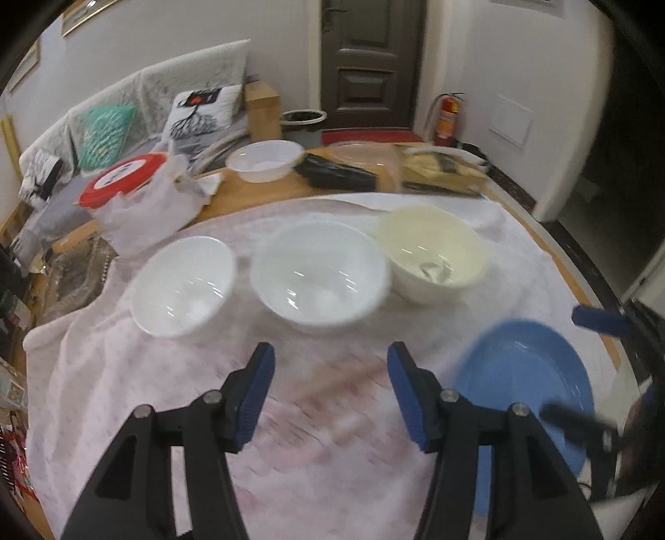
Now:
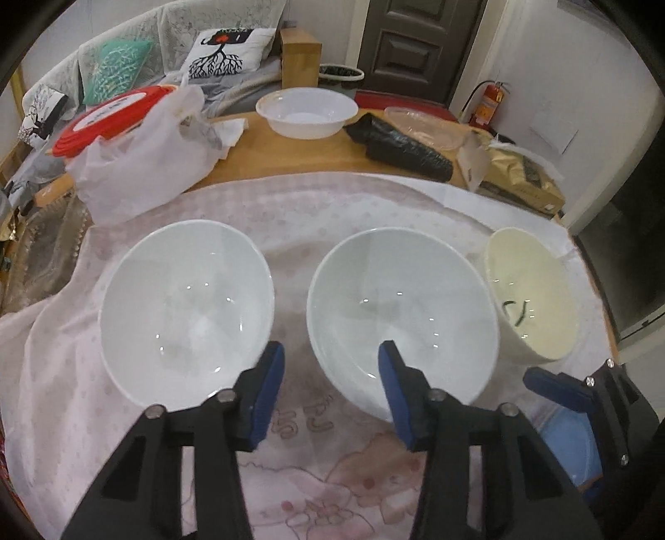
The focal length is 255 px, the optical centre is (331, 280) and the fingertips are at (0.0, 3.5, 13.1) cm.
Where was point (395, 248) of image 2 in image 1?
[313, 236]
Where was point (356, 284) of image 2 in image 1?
[291, 264]
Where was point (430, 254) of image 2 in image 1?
[336, 234]
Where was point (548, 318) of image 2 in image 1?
[462, 267]
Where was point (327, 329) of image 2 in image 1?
[277, 296]
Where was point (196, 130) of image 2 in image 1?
[185, 185]
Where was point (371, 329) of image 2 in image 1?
[310, 294]
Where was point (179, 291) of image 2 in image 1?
[183, 287]
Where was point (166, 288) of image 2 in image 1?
[173, 286]
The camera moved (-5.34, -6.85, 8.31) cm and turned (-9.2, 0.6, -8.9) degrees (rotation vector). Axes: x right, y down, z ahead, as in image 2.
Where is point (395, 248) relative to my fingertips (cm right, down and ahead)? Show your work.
Match in image 1: (313, 236)
Lens distortion: small
With the camera's turn undone = (313, 236) rotated by (9.2, -0.6, 8.9) degrees = (320, 190)
Shift in x = 320 - 395 = -75 px
Pixels from centre = 320 - 331 = -11 px
Depth = (focal length * move right - pixels from centre * move ahead) / shift = (255 * (-5.34) - (-11) * 8.31) / (-75) = (-1361.7 - (-91.41)) / (-75) = -1270.29 / (-75) = 16.9 cm
Right of the camera = (x - centre x) * depth / focal length = (395 - 331) * 16.9 / 255 = 4.2 cm
Down from the camera = (y - centre y) * depth / focal length = (248 - 280) * 16.9 / 255 = -2.1 cm
Offset = (right, down, depth) - fingertips = (4.2, -2.1, 16.9) - (0.0, 3.5, 13.1) = (4.2, -5.6, 3.8) cm
If I closed now, would that point be between the fingertips? no
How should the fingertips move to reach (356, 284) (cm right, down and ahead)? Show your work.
Match in image 1: (291, 264)
Lens distortion: small
With the camera's turn undone = (291, 264) rotated by (9.2, -0.6, 8.9) degrees = (293, 216)
Shift in y = 216 - 284 = -68 px
Pixels from centre = 216 - 280 = -64 px
Depth = (focal length * move down - pixels from centre * move ahead) / shift = (255 * (-6.85) - (-64) * 8.31) / (-68) = (-1746.75 - (-531.84)) / (-68) = -1214.91 / (-68) = 17.9 cm
Right of the camera = (x - centre x) * depth / focal length = (356 - 331) * 17.9 / 255 = 1.8 cm
Down from the camera = (y - centre y) * depth / focal length = (284 - 280) * 17.9 / 255 = 0.3 cm
Offset = (right, down, depth) - fingertips = (1.8, 0.3, 17.9) - (0.0, 3.5, 13.1) = (1.8, -3.2, 4.8) cm
If I closed now, would that point be between the fingertips? no
